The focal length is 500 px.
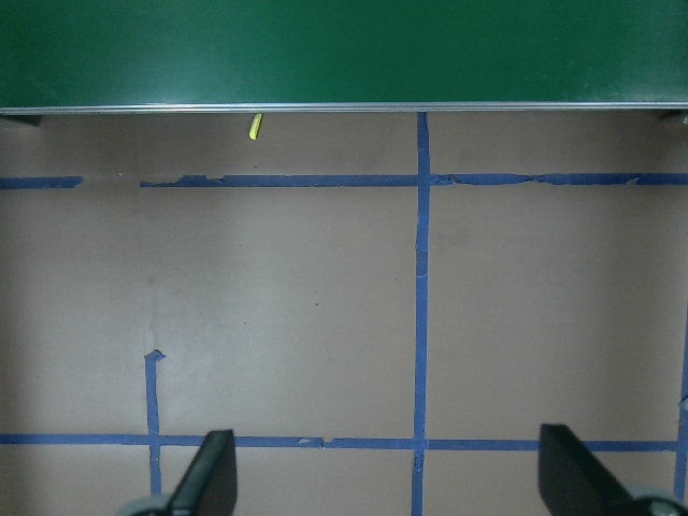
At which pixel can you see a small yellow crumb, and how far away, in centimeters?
(255,126), 42.7 centimeters

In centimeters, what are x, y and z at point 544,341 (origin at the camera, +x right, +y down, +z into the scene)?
(17.7, 7.6, 44.8)

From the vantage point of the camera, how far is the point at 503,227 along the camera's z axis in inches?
17.27

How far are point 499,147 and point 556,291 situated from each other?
0.14 meters

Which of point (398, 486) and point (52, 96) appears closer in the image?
point (52, 96)

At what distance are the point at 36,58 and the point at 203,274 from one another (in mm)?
209

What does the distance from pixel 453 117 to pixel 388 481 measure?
337mm

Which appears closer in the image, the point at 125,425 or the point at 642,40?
the point at 642,40

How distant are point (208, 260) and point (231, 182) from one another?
7.4 cm

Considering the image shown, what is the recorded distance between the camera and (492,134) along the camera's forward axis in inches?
16.95

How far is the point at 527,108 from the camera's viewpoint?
36.0 centimetres

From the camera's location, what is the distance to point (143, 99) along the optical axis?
364 mm

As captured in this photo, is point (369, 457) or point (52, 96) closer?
point (52, 96)

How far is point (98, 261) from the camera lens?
451mm

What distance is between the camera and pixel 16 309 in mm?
458

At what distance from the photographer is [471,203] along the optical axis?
0.44 metres

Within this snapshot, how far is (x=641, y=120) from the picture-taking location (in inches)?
16.77

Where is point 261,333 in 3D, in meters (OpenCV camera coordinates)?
(-0.079, 0.070, 0.455)
